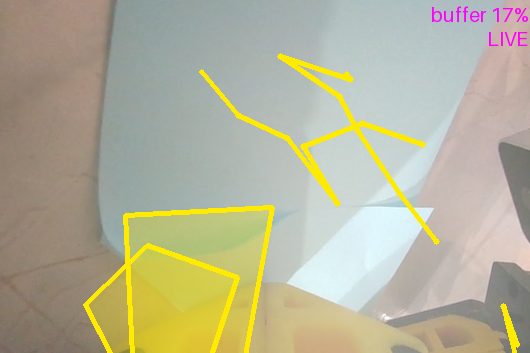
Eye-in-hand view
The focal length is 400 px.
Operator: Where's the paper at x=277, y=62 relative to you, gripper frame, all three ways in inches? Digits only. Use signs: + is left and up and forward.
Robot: -0.1, +2.2, +0.2
